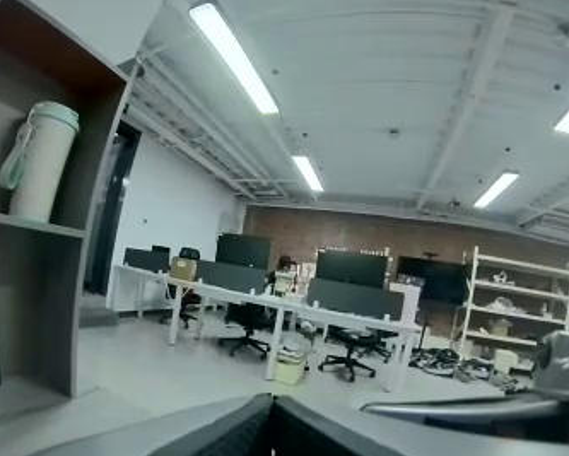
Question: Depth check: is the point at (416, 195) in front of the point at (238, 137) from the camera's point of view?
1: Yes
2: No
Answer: 2

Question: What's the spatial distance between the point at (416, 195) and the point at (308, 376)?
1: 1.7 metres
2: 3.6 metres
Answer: 2

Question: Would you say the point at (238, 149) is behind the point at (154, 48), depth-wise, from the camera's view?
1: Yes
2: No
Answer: 1

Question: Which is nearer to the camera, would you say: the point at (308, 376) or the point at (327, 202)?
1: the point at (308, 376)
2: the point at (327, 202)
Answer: 1

